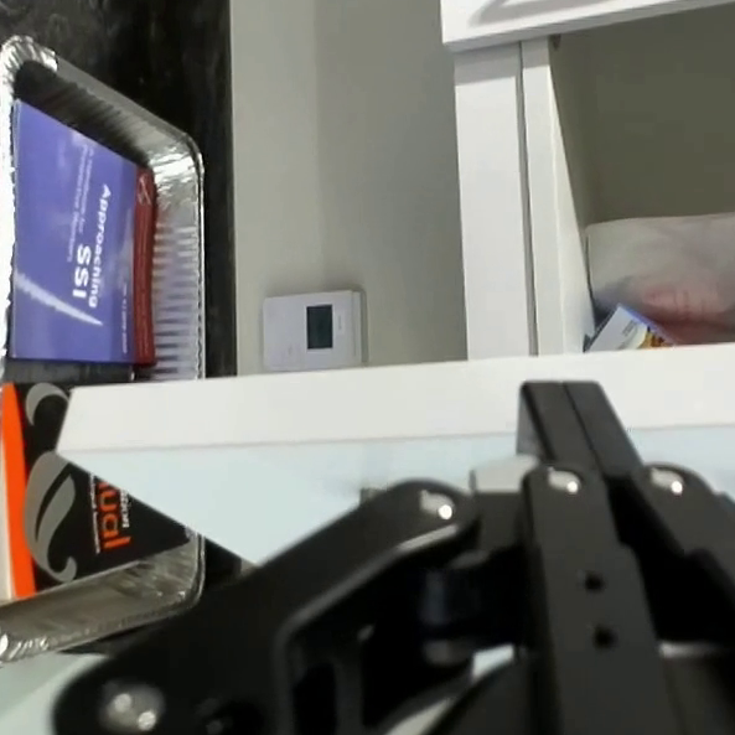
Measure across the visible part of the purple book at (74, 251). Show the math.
Physical size ≈ 22.5 cm
Edge pixels: (73, 361), (77, 131)
Size in pixels = √((77 - 73)² + (361 - 131)²) = 230 px
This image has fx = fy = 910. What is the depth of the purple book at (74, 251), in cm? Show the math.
Depth = focal length × physical size / size in pixels = 910 × 22.5 / 230 = 89.0 cm
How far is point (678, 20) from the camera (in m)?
0.632
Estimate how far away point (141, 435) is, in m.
0.234
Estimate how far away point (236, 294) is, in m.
1.074
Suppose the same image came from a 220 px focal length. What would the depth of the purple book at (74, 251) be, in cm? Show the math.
Depth = focal length × physical size / size in pixels = 220 × 22.5 / 230 = 21.5 cm
